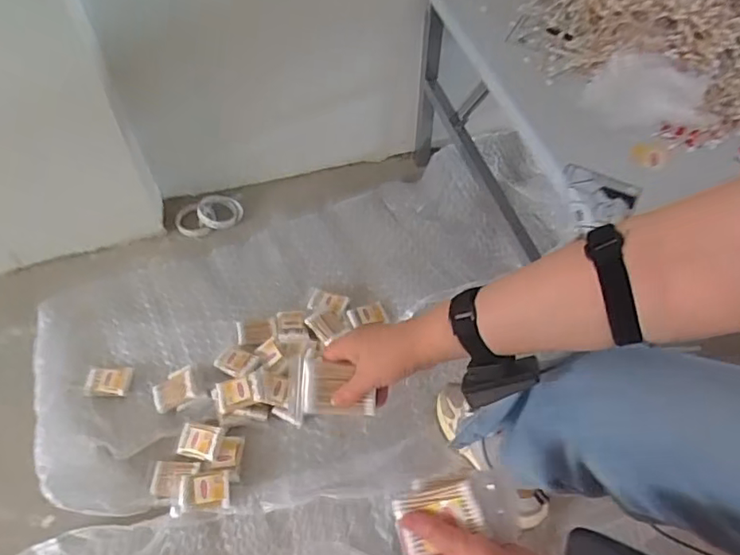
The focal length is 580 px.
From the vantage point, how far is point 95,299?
1101 millimetres

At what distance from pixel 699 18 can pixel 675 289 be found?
64.9cm

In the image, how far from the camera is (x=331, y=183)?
4.399 feet

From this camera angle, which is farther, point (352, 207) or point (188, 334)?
point (352, 207)

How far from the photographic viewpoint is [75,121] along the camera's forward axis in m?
1.032

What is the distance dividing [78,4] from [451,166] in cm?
74.4

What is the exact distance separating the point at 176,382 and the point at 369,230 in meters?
0.494

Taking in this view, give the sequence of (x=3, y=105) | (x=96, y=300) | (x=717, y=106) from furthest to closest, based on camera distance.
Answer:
(x=96, y=300) → (x=3, y=105) → (x=717, y=106)

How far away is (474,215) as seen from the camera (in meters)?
1.237

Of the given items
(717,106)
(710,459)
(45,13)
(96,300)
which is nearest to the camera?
(710,459)

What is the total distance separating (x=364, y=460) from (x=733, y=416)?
1.989 ft

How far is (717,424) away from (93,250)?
45.21 inches

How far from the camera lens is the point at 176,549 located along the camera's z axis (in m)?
0.863

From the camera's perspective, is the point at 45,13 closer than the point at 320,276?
Yes

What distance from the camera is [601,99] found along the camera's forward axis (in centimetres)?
80.0

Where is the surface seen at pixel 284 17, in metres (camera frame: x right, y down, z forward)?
(-0.145, -0.441, 0.981)

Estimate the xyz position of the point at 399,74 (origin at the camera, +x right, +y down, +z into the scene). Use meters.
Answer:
(0.063, -0.440, 1.251)

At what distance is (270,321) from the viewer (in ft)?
3.583

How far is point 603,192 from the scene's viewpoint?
27.41 inches

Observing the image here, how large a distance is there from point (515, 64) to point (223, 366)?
0.691 m

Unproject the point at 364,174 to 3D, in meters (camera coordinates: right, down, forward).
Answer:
(-0.014, -0.242, 1.356)

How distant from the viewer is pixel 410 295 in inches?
44.87

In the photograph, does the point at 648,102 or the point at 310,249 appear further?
the point at 310,249
